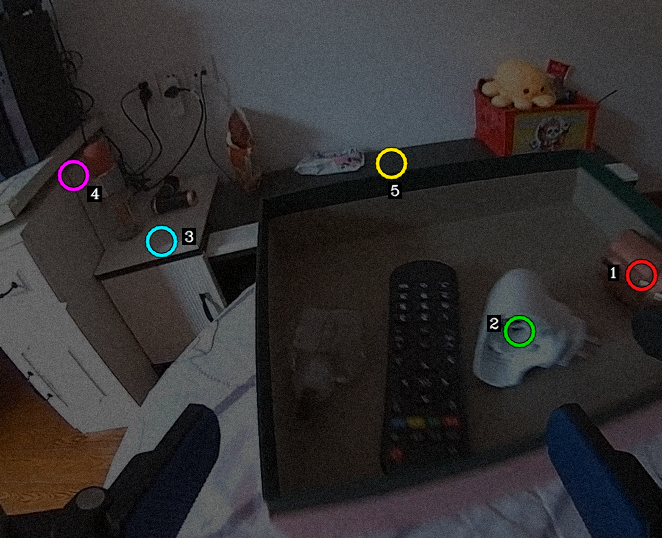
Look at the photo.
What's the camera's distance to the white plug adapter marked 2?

0.208 metres, roughly.

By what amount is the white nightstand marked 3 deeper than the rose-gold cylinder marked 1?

Roughly 0.766 metres.

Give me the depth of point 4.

Estimated at 0.894 metres.

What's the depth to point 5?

Close to 1.170 metres.

